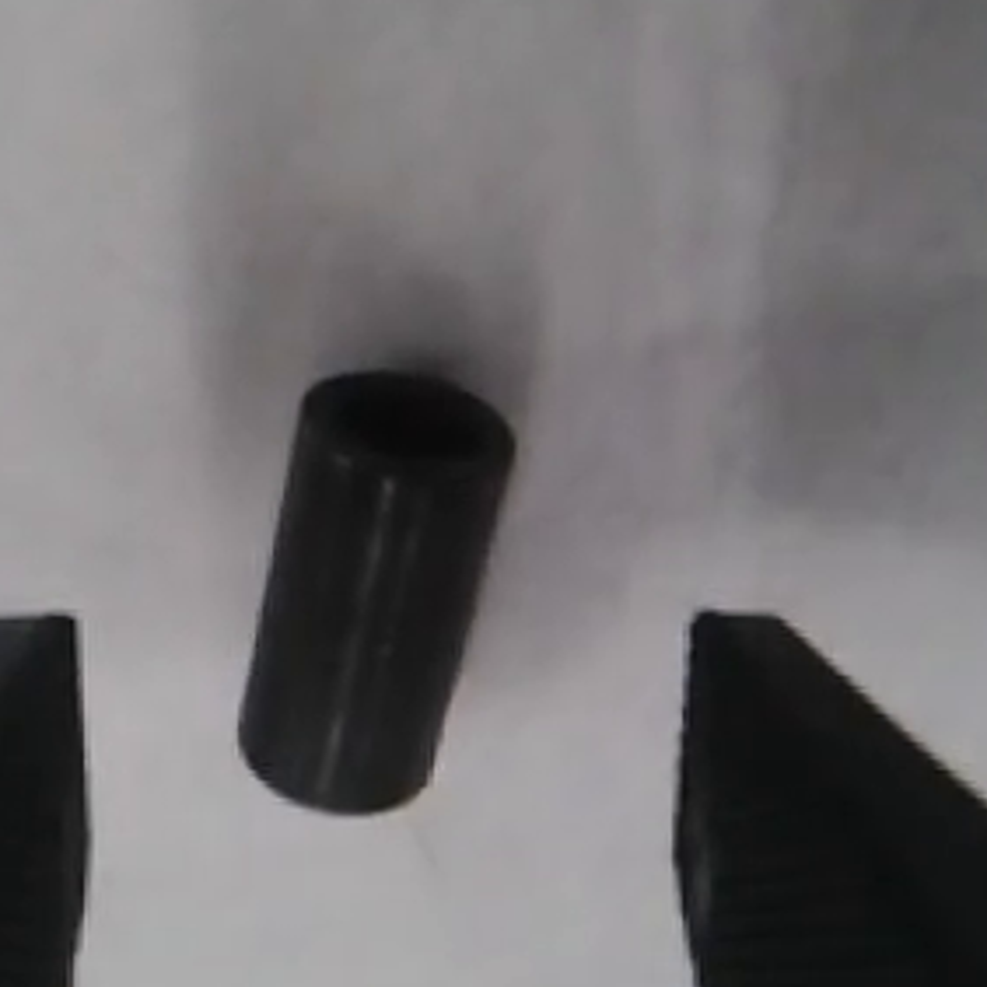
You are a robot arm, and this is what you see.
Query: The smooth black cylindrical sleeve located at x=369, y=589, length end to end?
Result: 4 cm.
